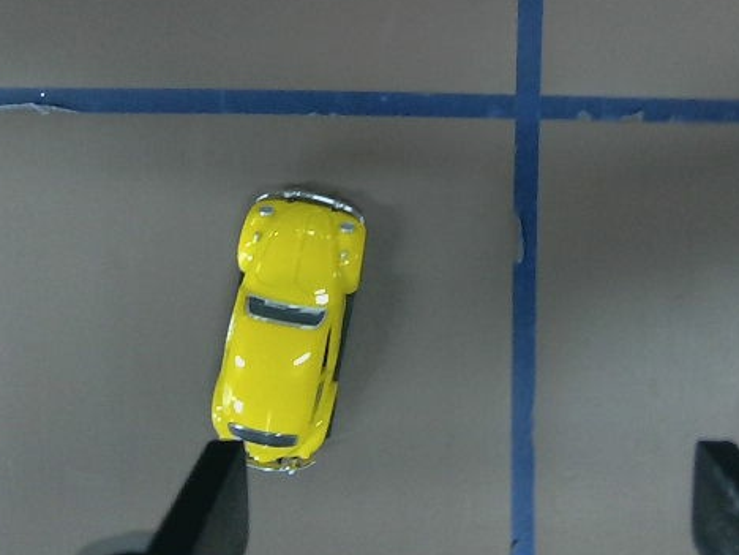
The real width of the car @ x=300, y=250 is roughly 4 cm.
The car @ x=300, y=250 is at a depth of 27 cm.
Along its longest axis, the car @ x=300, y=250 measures 11 cm.
